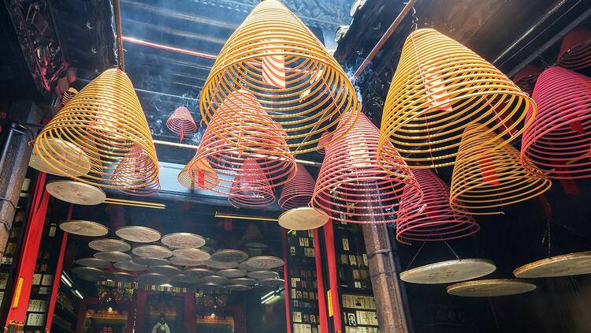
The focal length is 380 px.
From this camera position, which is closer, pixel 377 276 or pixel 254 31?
pixel 254 31

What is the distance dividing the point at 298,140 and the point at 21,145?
329 cm

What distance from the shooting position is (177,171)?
5.82m

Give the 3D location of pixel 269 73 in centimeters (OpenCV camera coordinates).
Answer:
(-13, -46, 192)

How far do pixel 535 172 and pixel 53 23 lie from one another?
13.0 feet

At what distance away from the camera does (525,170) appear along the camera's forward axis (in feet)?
8.43

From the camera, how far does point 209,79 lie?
147 centimetres

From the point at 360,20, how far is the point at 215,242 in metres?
5.42

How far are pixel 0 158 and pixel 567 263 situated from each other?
4689 millimetres

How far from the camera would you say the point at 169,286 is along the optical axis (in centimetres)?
1276

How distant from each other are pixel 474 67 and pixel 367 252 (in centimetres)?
295

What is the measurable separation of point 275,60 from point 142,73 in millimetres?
3698

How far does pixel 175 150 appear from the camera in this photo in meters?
5.83

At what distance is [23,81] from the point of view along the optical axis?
133 inches

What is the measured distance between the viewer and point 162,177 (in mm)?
5734

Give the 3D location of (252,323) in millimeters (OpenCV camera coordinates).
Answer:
(-1428, 5228, 12711)

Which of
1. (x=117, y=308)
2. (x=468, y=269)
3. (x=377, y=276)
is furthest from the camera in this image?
(x=117, y=308)

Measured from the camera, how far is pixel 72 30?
352 centimetres

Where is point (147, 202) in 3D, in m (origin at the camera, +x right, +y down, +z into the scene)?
(-2.30, 0.56, 5.94)

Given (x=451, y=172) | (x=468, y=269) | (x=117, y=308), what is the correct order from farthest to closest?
(x=117, y=308), (x=451, y=172), (x=468, y=269)

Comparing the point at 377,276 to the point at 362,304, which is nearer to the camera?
the point at 377,276

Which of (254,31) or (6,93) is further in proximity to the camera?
(6,93)

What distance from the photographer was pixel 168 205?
259 inches
